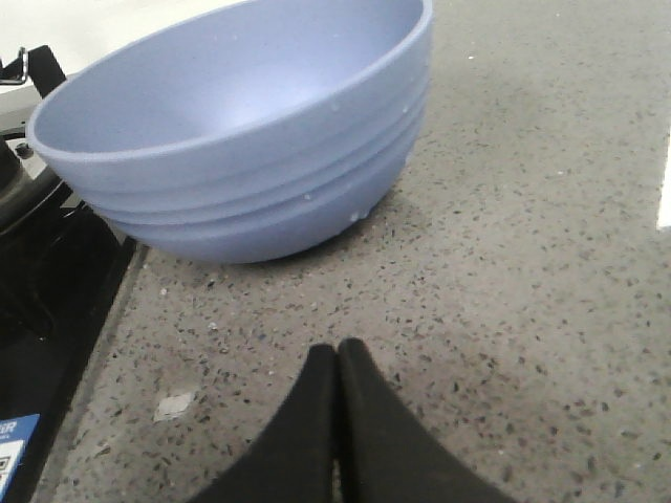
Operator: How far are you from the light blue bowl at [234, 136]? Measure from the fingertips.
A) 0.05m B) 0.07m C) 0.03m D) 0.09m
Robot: B
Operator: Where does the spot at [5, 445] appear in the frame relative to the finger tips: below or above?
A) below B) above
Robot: A
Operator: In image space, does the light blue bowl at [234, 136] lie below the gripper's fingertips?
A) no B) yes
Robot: A
